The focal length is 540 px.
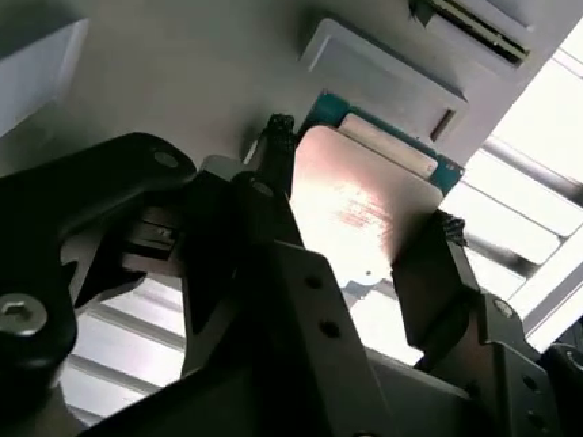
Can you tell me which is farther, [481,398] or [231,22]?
[231,22]

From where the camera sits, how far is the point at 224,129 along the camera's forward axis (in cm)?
20.1

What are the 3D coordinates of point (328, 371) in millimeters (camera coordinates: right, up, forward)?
(5, -20, 70)

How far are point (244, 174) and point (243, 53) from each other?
0.287 ft

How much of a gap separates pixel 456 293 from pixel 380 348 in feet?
0.479

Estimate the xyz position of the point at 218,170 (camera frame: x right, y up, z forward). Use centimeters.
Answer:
(-1.6, 1.0, 11.9)

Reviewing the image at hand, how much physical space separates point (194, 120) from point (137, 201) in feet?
0.349

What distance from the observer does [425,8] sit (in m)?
0.162

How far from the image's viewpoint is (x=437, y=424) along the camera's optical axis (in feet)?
0.259

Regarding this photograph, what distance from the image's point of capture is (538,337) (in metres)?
0.253

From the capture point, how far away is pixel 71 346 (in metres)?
0.066

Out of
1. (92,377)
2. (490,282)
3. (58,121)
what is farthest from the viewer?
(92,377)

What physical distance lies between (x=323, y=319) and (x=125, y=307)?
0.658 feet

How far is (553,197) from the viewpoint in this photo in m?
0.215

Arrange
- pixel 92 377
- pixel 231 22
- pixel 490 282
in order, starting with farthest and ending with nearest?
pixel 92 377
pixel 490 282
pixel 231 22

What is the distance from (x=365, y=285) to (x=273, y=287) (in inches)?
3.32

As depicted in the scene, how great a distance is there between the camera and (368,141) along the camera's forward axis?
0.137 m

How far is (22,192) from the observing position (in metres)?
0.084

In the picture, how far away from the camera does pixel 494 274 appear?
23.7cm

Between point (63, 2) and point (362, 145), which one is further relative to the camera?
point (63, 2)

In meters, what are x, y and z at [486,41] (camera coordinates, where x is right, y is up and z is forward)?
(0.058, 0.053, 0.160)

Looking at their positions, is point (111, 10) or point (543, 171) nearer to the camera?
point (111, 10)

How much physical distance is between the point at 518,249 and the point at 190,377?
19.3 cm
